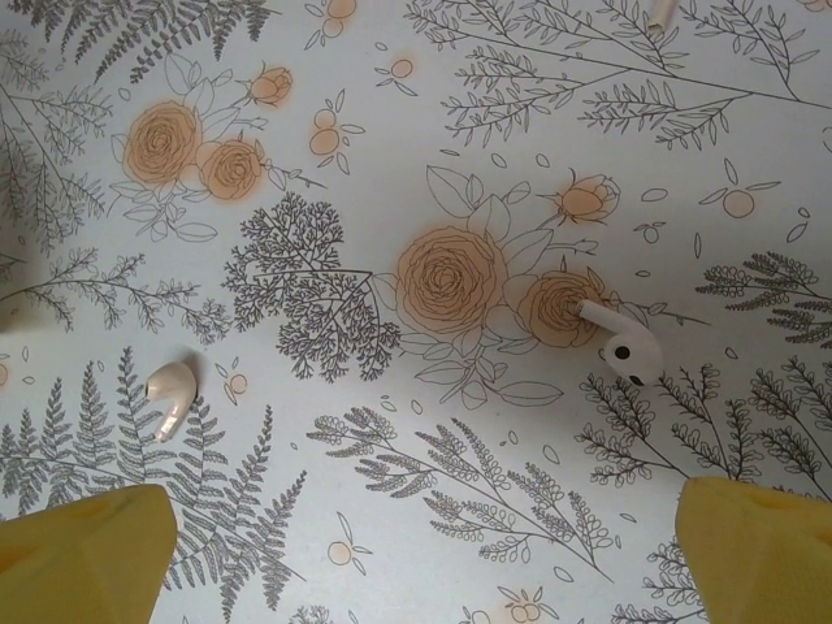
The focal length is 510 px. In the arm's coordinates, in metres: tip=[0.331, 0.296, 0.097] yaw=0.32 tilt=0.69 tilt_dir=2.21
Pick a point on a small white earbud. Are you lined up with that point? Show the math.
Small white earbud: at (172, 382)
Going straight down, the gripper lands at: (484, 464)
Offset right in the picture ≈ -0.116 m
Offset up in the picture ≈ 0.030 m
Picture right, in the arm's axes = (cos(yaw), sin(yaw)) = (cos(0.32), sin(0.32)) = (0.949, 0.315)
Picture up, in the arm's axes = (-sin(yaw), cos(yaw)) = (-0.315, 0.949)
Move = offset right × picture right + offset up × picture up = -0.116 × (0.949, 0.315) + 0.030 × (-0.315, 0.949) = (-0.120, -0.008) m
Goal = tip + move = (0.331, 0.296) + (-0.120, -0.008) = (0.211, 0.288) m
Length of the move = √((-0.120)² + (-0.008)²) = 0.120 m
Lined up (within 0.02 m)? 0.120 ≥ 0.02, so no
